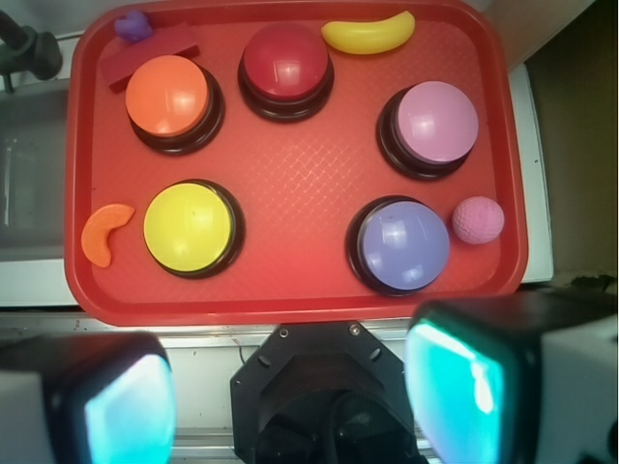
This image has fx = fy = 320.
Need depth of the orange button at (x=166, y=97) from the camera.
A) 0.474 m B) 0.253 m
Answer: B) 0.253 m
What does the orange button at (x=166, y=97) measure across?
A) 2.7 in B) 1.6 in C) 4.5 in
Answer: A) 2.7 in
